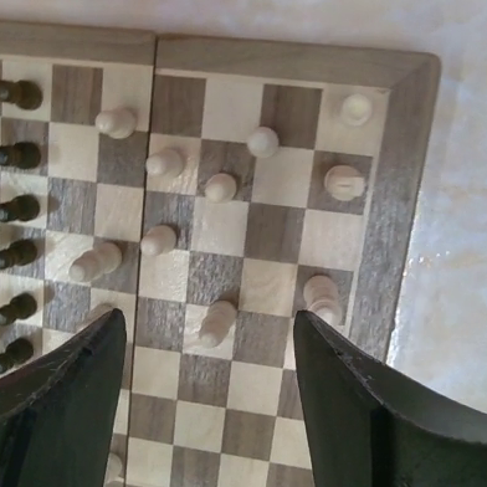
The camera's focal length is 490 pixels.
Would an arrow drawn from the gripper pointing toward the pale tan pawn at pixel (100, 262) aim to the left or right?
left
For 'the gripper does not have the pale tan pawn on its ___ side' to be accurate in the camera view, which word goes in the blank, left or right?
right
